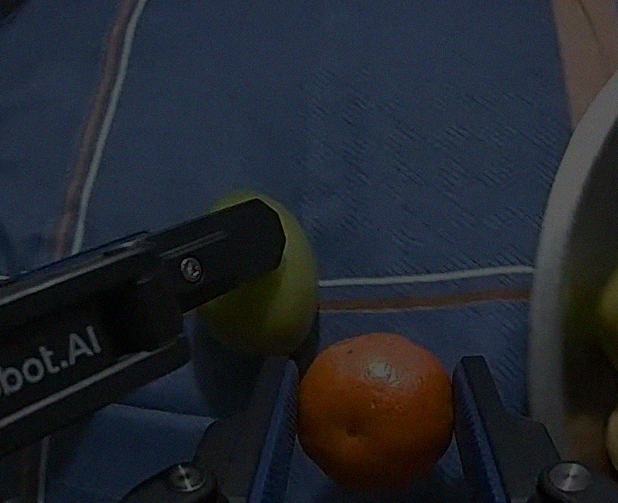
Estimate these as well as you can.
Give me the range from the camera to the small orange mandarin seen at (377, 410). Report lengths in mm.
108

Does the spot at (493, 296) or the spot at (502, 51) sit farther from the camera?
spot at (502, 51)

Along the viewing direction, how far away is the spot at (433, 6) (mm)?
199

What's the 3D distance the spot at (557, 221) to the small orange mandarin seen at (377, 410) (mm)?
65

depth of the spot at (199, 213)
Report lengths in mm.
202

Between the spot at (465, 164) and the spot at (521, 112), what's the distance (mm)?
27

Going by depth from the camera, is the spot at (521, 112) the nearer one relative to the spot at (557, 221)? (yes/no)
No.

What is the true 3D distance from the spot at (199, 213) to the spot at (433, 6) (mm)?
119

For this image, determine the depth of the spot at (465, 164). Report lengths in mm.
174

